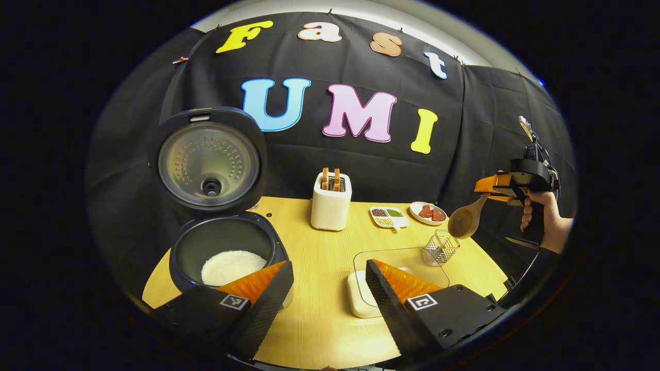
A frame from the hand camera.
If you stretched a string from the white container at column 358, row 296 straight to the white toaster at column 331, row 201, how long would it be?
about 322 millimetres

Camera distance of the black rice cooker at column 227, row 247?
about 315 millimetres

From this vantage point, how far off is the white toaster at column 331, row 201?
about 509 millimetres

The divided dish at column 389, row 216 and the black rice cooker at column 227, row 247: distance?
about 611 millimetres

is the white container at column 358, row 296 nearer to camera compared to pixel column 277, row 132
yes

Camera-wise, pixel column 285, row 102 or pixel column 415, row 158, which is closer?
pixel column 285, row 102

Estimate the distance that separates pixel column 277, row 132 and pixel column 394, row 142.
about 587 millimetres

